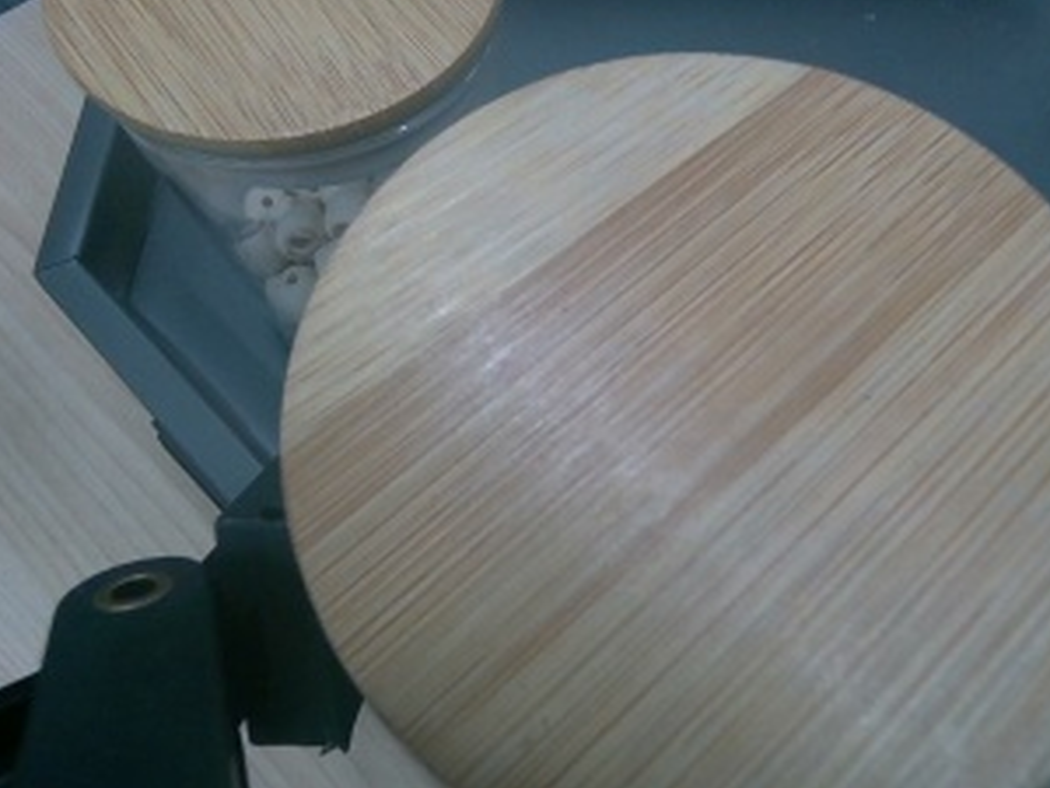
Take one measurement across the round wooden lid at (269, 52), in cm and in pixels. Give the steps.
Actual span ≈ 5.8 cm
Opposite edges: (57, 52), (474, 52)
Span in pixels = 474 − 57 = 417 px
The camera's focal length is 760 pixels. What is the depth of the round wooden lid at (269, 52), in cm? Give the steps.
Depth = focal length × actual span / span in pixels = 760 × 5.8 / 417 = 10.6 cm
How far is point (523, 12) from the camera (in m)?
0.23
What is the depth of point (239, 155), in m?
0.11
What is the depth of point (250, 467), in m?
0.15
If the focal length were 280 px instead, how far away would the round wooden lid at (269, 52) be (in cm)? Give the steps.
Depth = focal length × actual span / span in pixels = 280 × 5.8 / 417 = 3.9 cm
